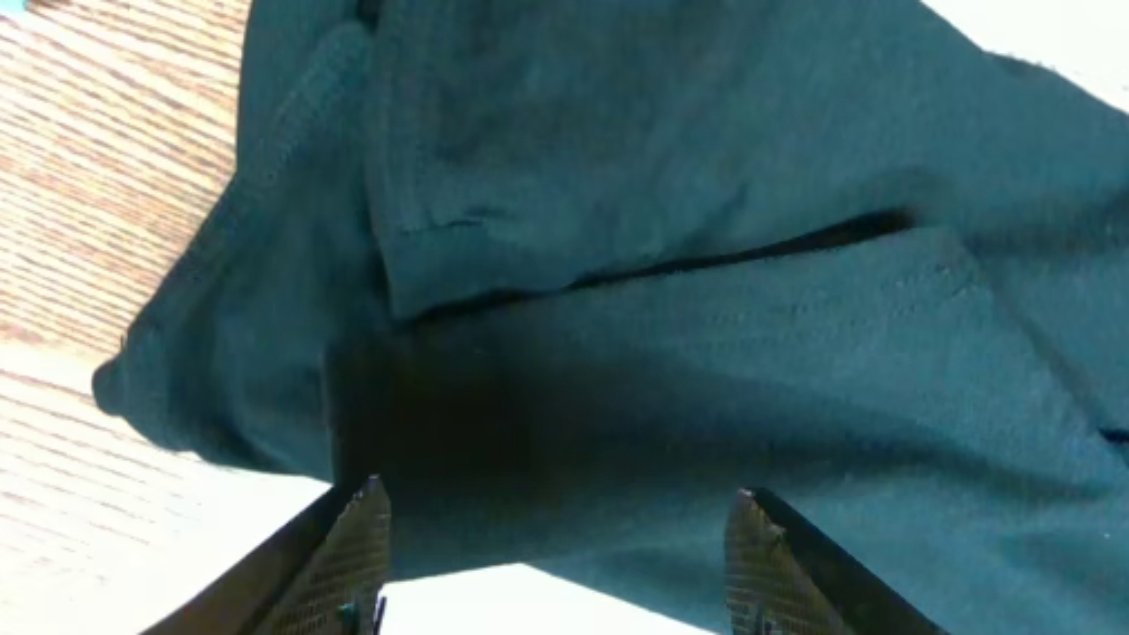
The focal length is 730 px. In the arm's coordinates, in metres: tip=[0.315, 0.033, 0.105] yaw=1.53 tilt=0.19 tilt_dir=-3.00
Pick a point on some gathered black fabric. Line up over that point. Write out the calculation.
Gathered black fabric: pixel (665, 240)
Spot straight below the gripper: (571, 280)
Error right in the image ~ 0.025 m
Error up in the image ~ 0.011 m
Image right, in the arm's axes = (cos(yaw), sin(yaw)) = (cos(1.53), sin(1.53)) = (0.041, 0.999)
Image up, in the arm's axes = (-sin(yaw), cos(yaw)) = (-0.999, 0.041)
Move = error right * image right + error up * image up = 0.025 * (0.041, 0.999) + 0.011 * (-0.999, 0.041) = (-0.010, 0.025) m
Target = tip + move = (0.315, 0.033) + (-0.010, 0.025) = (0.305, 0.058) m
Length of the move = sqrt((-0.010)**2 + 0.025**2) = 0.027 m
Lined up before the move (within 0.02 m)? 0.027 >= 0.02, so no
